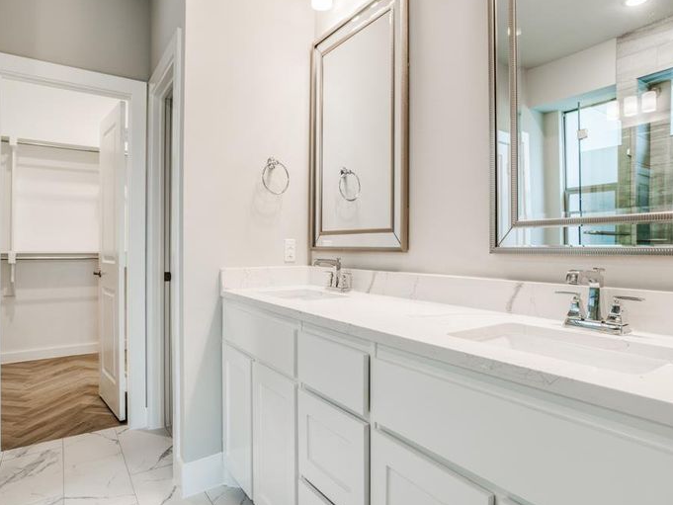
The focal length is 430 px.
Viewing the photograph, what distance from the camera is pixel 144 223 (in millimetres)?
2461

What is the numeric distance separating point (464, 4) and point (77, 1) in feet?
6.88

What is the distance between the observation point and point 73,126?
13.1 ft

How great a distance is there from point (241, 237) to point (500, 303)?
116 centimetres

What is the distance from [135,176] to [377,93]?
1.48 metres

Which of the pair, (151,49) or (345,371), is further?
(151,49)

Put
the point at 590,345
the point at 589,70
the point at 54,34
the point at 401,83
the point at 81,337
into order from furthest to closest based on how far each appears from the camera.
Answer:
the point at 81,337
the point at 54,34
the point at 401,83
the point at 589,70
the point at 590,345

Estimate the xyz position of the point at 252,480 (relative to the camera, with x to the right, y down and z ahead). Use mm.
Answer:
(-309, 839, 1577)

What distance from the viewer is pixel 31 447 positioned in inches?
87.2

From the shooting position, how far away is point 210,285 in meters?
1.86

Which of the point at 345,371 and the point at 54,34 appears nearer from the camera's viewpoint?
the point at 345,371

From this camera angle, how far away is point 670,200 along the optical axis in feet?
3.28

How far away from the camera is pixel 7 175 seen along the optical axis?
3.68 metres

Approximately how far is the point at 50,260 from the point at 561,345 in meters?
4.23

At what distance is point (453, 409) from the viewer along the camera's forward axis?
82 cm

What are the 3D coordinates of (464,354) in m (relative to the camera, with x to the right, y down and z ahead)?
(0.24, 0.19, 0.79)

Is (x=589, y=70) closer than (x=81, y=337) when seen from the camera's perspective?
Yes

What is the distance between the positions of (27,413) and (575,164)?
324 cm

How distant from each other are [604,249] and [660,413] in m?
0.66

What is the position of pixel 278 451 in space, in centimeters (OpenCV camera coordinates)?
(-19, 65, 140)

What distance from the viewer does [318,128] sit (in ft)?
6.89

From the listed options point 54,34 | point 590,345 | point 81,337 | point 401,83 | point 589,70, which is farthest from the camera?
point 81,337

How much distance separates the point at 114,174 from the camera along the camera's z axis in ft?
8.57
